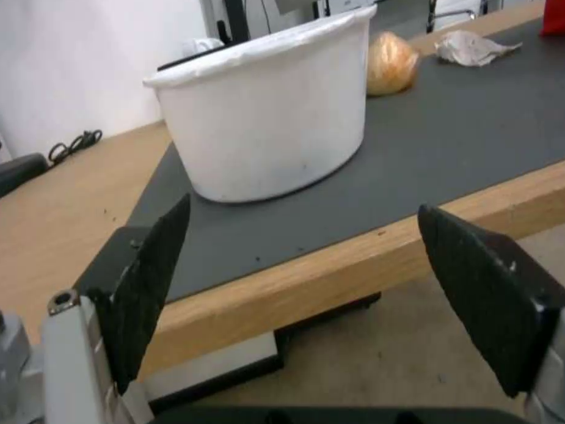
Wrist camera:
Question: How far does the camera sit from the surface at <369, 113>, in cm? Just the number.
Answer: 36.2

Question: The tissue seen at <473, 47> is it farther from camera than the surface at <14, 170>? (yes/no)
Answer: No

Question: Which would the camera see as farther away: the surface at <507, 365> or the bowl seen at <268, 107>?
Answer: bowl seen at <268, 107>

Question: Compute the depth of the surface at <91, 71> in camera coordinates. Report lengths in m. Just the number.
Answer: 0.712

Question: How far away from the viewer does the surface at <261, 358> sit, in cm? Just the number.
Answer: 111.8

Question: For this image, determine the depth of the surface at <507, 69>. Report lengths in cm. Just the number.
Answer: 36.8

